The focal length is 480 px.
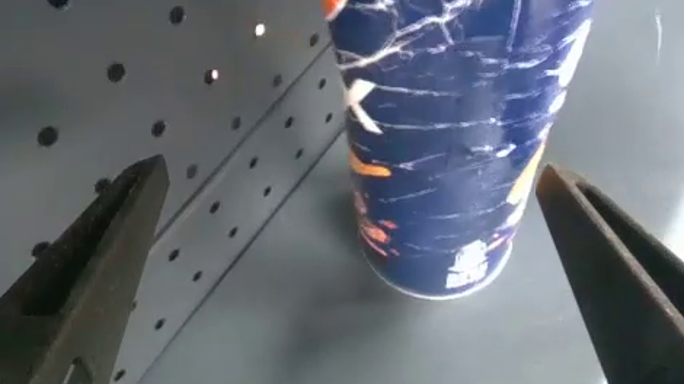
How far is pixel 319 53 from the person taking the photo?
198 mm

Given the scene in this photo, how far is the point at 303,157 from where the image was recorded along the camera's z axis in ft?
0.735

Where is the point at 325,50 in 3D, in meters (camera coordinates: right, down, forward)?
(-0.007, -0.059, 0.201)

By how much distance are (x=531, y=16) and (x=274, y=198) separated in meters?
0.149

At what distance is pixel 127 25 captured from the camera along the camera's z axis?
0.398 feet

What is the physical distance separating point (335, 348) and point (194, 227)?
0.073 m

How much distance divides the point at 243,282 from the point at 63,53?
4.81 inches

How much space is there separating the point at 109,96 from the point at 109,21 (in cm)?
2.0

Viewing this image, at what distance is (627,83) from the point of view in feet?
0.812

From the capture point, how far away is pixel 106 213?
0.099 meters

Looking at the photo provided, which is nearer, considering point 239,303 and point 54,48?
point 54,48

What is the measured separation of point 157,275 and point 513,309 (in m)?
0.138

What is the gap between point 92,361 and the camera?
8.2 centimetres

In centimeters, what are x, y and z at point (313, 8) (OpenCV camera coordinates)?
(-1.1, -7.0, 18.2)

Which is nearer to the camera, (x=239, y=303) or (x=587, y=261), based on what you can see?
(x=587, y=261)

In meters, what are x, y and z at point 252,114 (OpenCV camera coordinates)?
(-0.034, -0.029, 0.179)

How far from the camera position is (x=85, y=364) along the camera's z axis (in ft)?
0.262

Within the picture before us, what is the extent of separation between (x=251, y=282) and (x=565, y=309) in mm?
128

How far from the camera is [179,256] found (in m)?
0.180

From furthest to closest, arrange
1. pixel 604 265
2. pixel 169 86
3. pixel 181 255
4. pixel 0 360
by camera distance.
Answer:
pixel 181 255 → pixel 169 86 → pixel 604 265 → pixel 0 360

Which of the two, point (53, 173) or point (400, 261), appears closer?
point (53, 173)

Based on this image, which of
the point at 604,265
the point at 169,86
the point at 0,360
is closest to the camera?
the point at 0,360

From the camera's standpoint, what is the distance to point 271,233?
217mm
